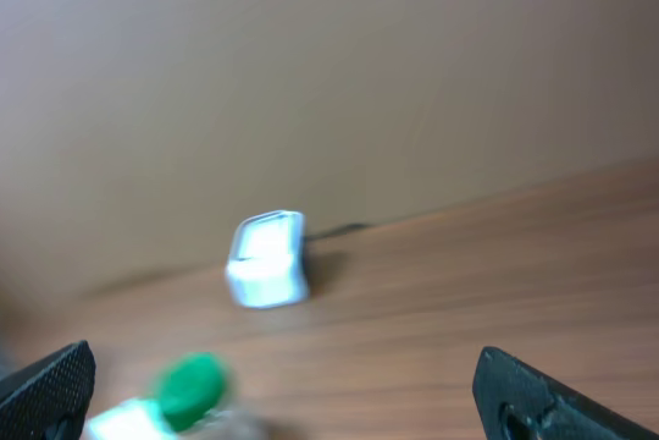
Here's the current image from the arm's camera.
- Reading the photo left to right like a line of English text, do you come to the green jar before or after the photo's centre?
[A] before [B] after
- A
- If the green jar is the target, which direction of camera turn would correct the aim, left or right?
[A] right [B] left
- B
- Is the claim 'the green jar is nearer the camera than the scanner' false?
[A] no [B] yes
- A
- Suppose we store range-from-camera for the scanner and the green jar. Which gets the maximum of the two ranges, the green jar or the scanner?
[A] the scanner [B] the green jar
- A
